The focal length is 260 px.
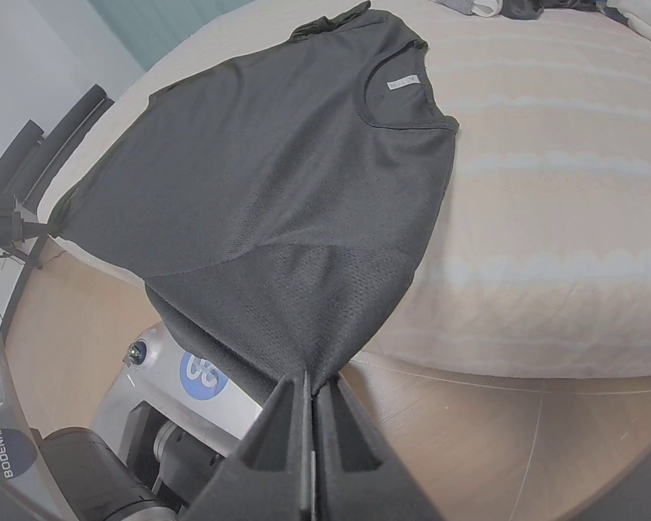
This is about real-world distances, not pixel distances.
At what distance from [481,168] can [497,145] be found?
0.029 metres

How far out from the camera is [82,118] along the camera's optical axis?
1.370m

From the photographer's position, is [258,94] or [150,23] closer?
[258,94]

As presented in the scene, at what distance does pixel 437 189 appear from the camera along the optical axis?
153 mm

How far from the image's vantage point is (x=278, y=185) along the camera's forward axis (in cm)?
19.2

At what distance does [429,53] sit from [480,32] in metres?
0.099

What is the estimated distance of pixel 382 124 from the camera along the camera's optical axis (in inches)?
7.39

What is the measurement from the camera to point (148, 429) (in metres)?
0.321

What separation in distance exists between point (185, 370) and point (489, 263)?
39.7cm

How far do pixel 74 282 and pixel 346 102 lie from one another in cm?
169.0

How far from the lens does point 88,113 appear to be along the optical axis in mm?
1394

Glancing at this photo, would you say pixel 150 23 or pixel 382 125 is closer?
pixel 382 125

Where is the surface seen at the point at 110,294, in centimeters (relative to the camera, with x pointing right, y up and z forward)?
(-93.9, -16.7, 90.8)

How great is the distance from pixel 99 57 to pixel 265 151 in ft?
8.903

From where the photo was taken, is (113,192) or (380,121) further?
(113,192)

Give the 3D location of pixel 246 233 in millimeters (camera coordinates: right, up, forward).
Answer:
(-57, 19, 181)

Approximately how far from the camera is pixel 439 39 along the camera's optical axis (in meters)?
0.246

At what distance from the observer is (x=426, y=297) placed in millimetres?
157

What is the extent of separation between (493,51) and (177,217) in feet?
1.285

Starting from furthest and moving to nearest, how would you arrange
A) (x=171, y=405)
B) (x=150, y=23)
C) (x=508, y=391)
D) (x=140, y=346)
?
(x=150, y=23), (x=508, y=391), (x=140, y=346), (x=171, y=405)

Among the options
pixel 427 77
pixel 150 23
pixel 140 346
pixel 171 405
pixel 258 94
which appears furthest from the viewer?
pixel 150 23

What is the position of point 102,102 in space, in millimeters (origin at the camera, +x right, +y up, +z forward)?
(-1899, 1321, 1466)

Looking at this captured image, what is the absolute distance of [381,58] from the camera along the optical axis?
0.229 metres
